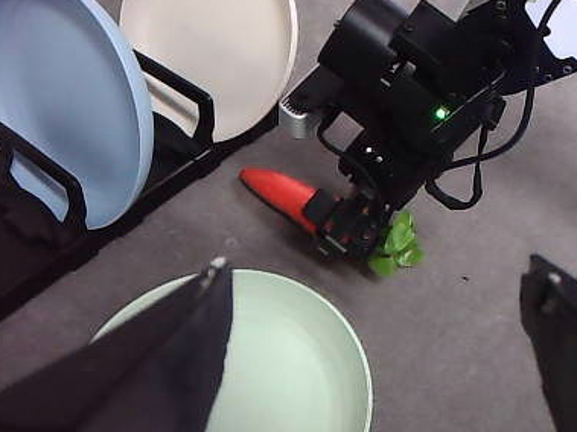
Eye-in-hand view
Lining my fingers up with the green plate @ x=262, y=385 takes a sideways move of 8.2 centimeters left.
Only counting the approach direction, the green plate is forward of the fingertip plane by 28.1 centimeters.
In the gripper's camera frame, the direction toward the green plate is down.
